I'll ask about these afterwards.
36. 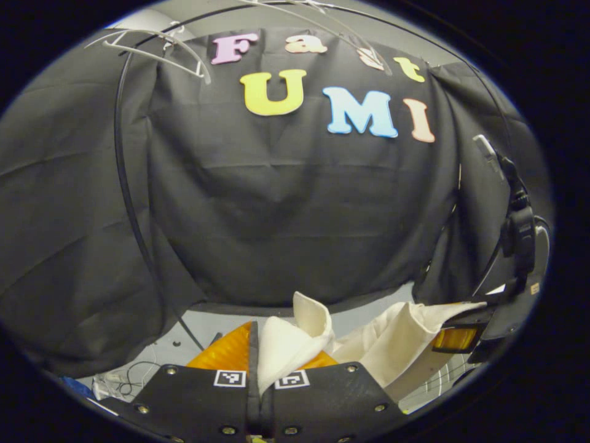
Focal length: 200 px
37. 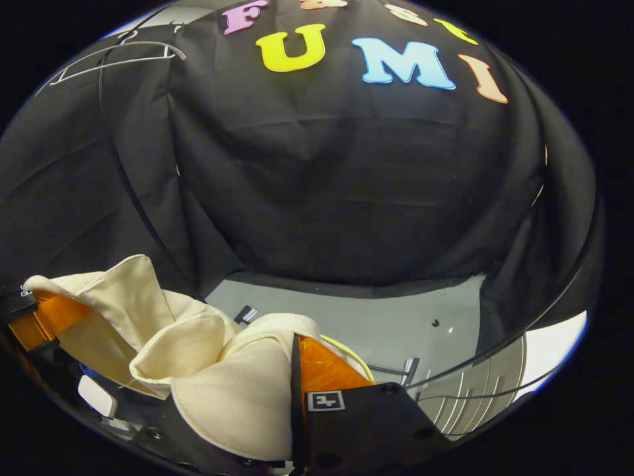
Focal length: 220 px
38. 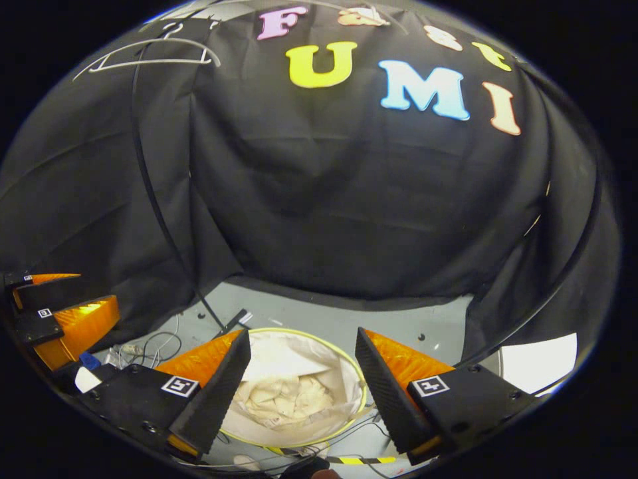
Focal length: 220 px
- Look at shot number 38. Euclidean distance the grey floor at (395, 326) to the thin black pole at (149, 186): 1051 mm
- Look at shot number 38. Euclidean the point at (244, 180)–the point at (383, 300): 868 mm
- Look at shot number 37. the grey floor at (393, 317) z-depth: 753 mm
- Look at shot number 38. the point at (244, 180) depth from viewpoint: 782 mm
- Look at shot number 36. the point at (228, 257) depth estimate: 696 mm
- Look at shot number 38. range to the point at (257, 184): 782 mm
